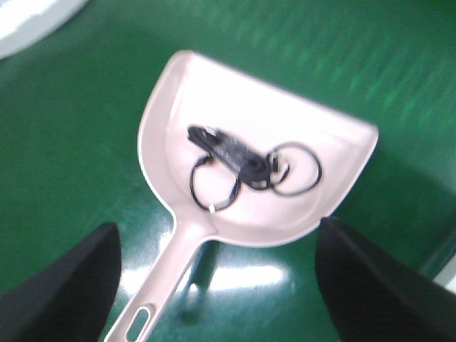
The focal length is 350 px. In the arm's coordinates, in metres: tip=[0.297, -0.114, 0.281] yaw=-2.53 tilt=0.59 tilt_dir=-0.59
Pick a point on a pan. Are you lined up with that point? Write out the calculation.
Pan: at (235, 115)
Going straight down, the gripper lands at: (271, 224)
Gap right in the picture ≈ -0.037 m
Gap up in the picture ≈ 0.123 m
Picture right, in the arm's axes = (cos(yaw), sin(yaw)) = (cos(-2.53), sin(-2.53)) = (-0.819, -0.574)
Picture up, in the arm's axes = (-sin(yaw), cos(yaw)) = (0.574, -0.819)
Move = gap right × picture right + gap up × picture up = -0.037 × (-0.819, -0.574) + 0.123 × (0.574, -0.819) = (0.101, -0.079) m
Target = tip + move = (0.297, -0.114) + (0.101, -0.079) = (0.398, -0.193) m
Length of the move = √(0.101² + (-0.079)²) = 0.128 m
Lined up (within 0.02 m)? 0.128 ≥ 0.02, so no
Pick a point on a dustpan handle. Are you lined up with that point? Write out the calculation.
Dustpan handle: at (167, 278)
Going straight down, the gripper lands at: (271, 224)
Gap right in the picture ≈ -0.086 m
Gap up in the picture ≈ -0.046 m
Picture right, in the arm's axes = (cos(yaw), sin(yaw)) = (cos(-2.53), sin(-2.53)) = (-0.819, -0.574)
Picture up, in the arm's axes = (-sin(yaw), cos(yaw)) = (0.574, -0.819)
Move = gap right × picture right + gap up × picture up = -0.086 × (-0.819, -0.574) + (-0.046) × (0.574, -0.819) = (0.044, 0.087) m
Target = tip + move = (0.297, -0.114) + (0.044, 0.087) = (0.341, -0.027) m
Length of the move = √(0.044² + 0.087²) = 0.097 m
Lined up (within 0.02 m)? 0.097 ≥ 0.02, so no
